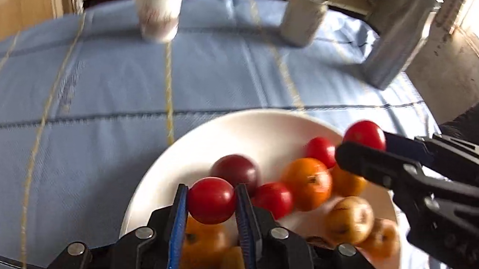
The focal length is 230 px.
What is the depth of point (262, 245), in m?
0.074
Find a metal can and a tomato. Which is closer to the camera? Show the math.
Metal can: at (306, 10), depth ≈ 27.4 cm
Tomato: at (210, 197), depth ≈ 10.7 cm
Comparison: 10.7 < 27.4
Answer: tomato
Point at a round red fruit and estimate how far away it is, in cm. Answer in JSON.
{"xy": [320, 148], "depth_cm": 18.8}
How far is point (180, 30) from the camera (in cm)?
31.8
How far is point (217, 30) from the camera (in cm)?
32.8
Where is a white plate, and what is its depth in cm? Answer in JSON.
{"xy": [273, 138], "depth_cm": 20.7}
